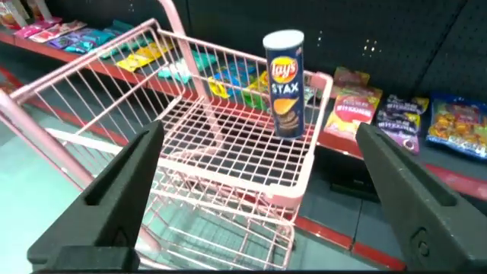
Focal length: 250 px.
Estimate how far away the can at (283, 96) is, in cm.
48.1
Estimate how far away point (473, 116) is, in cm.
68.2
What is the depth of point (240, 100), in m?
0.791
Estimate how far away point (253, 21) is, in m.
0.888
